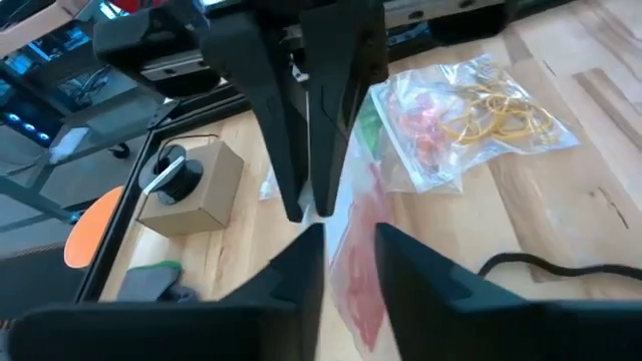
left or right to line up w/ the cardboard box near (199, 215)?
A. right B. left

B.

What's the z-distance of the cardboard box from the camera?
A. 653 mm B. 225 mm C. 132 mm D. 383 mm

D.

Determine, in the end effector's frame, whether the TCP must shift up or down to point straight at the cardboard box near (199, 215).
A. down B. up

A.

